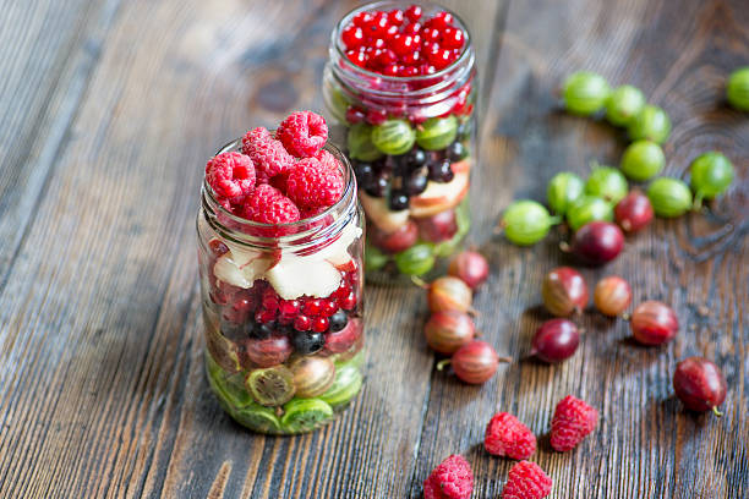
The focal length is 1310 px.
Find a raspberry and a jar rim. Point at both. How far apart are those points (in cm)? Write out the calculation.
Raspberry: at (572, 423), depth ≈ 56.2 cm
Jar rim: at (285, 226), depth ≈ 50.1 cm
Difference in the image plane ≈ 14.5 cm
Depth difference = 56.2 - 50.1 = 6.1 cm
Total distance = sqrt(difference in the image plane^2 + depth difference^2) = sqrt(14.5^2 + 6.1^2) = 15.7 cm
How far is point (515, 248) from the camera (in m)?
0.66
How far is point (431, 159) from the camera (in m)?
0.58
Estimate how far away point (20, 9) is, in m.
0.67
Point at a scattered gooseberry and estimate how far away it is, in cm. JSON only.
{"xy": [474, 362], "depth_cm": 58.4}
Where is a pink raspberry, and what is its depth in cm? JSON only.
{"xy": [315, 184], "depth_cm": 50.2}
